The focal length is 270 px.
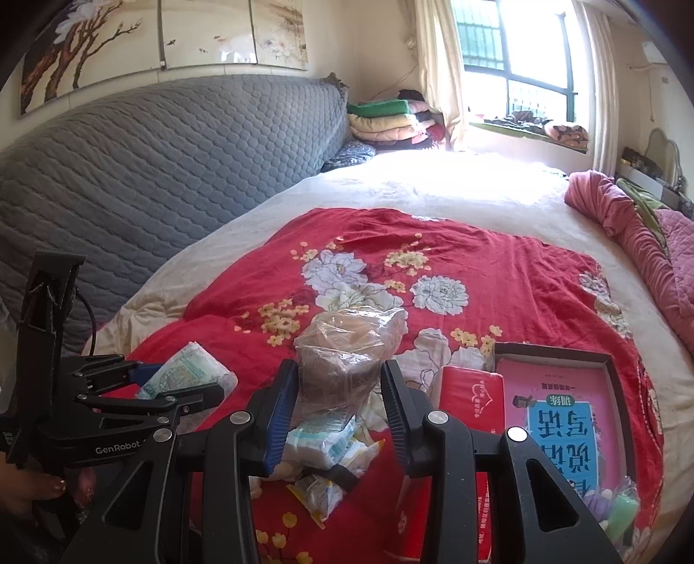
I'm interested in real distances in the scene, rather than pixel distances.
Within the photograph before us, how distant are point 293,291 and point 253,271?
0.386 ft

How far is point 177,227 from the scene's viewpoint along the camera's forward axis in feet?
2.158

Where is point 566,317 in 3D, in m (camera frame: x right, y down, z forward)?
(0.390, 0.036, 0.344)

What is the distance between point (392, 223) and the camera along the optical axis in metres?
0.639

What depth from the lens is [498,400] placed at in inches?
7.83

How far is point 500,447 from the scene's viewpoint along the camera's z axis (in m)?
0.063

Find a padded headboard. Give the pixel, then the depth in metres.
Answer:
(165, 173), 0.591 metres

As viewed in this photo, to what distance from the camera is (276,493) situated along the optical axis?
0.713 feet

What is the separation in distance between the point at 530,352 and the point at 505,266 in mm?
251

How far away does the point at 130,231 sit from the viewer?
52.2 cm

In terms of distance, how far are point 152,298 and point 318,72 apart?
1.981 meters

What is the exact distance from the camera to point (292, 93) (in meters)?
1.061

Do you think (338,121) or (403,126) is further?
(403,126)

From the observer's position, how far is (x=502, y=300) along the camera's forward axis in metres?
0.411

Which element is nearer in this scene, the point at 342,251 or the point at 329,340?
the point at 329,340

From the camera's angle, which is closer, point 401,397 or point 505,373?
point 401,397

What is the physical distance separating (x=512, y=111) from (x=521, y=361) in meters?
3.503

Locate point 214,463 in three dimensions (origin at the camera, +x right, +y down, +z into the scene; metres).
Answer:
(-0.034, 0.045, 0.056)
